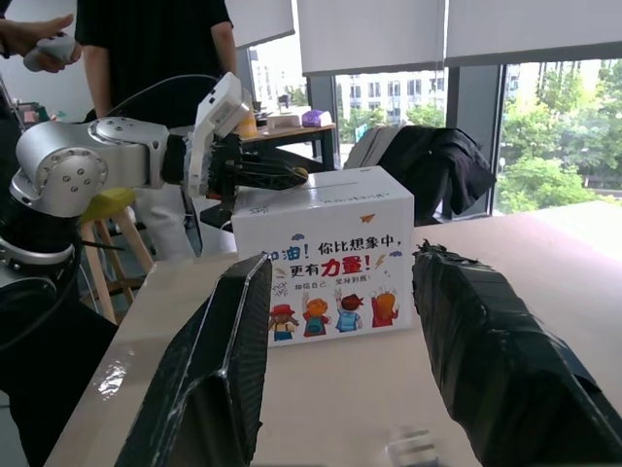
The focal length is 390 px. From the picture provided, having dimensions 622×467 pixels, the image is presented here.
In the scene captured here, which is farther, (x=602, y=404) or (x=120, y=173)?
(x=120, y=173)

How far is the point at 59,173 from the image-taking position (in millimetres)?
308

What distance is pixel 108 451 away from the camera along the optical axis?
0.994 feet

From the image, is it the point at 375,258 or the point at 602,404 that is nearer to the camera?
the point at 602,404

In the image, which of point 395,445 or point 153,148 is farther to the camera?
point 153,148

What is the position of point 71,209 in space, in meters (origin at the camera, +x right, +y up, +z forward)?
(-0.201, 0.021, 0.330)

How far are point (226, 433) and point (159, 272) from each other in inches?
21.70

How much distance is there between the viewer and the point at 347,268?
13.79 inches

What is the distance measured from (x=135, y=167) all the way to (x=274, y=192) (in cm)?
13.2

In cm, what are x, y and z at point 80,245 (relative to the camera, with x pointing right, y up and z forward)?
(-22.1, -1.1, 37.6)

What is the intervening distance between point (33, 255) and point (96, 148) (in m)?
0.109

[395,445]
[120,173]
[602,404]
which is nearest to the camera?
[602,404]

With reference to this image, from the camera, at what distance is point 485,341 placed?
0.064 metres

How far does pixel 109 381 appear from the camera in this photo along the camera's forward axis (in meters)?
0.371

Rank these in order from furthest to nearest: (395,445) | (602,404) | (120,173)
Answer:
(120,173)
(395,445)
(602,404)

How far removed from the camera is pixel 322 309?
0.361 m

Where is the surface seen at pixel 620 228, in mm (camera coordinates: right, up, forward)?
(441, 8, 532)

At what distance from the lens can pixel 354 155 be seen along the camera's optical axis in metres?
0.977

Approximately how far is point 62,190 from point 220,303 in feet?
1.015

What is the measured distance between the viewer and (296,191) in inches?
14.82

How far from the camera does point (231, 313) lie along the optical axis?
0.070 m

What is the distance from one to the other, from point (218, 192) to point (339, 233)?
124mm

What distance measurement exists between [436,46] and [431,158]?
0.320m
